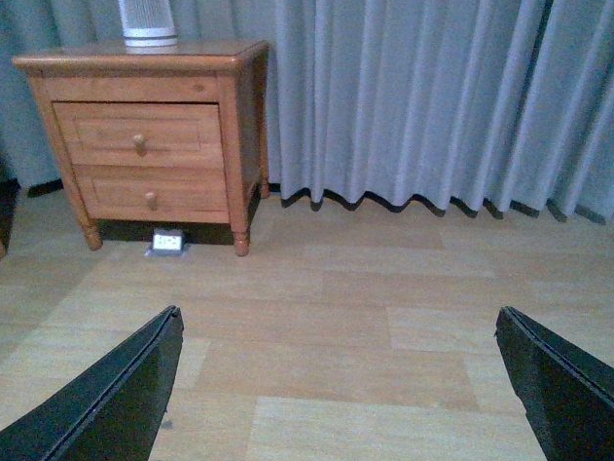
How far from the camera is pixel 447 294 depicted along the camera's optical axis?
92.0cm

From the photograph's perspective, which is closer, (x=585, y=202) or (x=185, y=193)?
(x=185, y=193)

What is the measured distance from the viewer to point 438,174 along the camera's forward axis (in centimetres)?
119.3

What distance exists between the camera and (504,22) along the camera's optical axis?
0.956 meters

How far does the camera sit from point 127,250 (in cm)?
108.6

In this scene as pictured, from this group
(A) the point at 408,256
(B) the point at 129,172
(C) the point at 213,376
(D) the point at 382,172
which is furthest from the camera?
(D) the point at 382,172

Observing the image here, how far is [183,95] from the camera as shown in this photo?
0.814 m

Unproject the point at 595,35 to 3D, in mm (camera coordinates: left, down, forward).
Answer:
(-684, -461, 917)

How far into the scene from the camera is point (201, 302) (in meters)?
0.903

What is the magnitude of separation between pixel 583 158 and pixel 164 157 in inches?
43.75

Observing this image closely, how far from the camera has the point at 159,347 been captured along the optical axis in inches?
3.36

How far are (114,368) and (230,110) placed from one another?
0.809 metres

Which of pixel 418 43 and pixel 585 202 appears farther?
pixel 585 202

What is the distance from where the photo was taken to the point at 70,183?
36.47 inches

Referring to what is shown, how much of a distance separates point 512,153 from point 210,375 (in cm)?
100.1

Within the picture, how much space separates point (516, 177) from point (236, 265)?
2.843 ft

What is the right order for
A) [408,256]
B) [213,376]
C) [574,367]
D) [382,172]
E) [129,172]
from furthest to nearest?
1. [382,172]
2. [408,256]
3. [129,172]
4. [213,376]
5. [574,367]

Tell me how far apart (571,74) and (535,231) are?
1.412 ft

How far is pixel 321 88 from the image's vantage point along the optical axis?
106.0 centimetres

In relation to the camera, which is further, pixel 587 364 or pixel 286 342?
pixel 286 342

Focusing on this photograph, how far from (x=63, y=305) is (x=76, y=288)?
0.212ft

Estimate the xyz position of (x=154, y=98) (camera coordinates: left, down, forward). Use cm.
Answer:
(32.6, -28.0, 82.3)

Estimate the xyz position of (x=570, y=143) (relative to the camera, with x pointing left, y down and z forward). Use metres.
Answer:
(-0.744, -0.245, 1.089)
